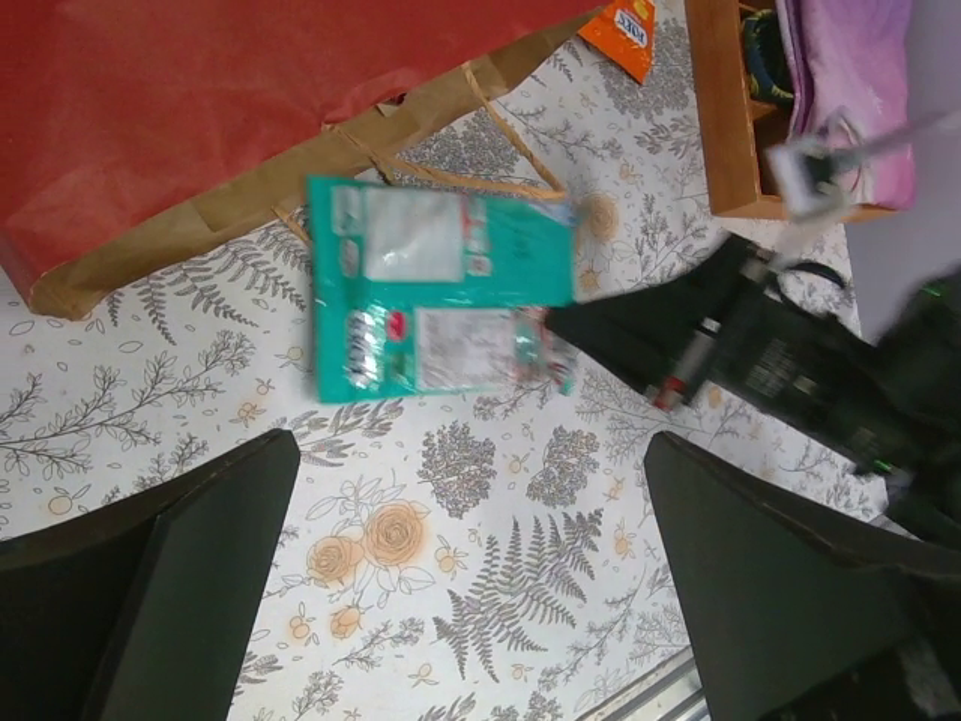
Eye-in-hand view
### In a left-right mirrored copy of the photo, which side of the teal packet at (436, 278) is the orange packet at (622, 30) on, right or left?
left

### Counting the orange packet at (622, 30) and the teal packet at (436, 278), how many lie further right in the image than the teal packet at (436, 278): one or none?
one

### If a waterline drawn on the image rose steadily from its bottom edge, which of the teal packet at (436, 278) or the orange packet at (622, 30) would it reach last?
the orange packet

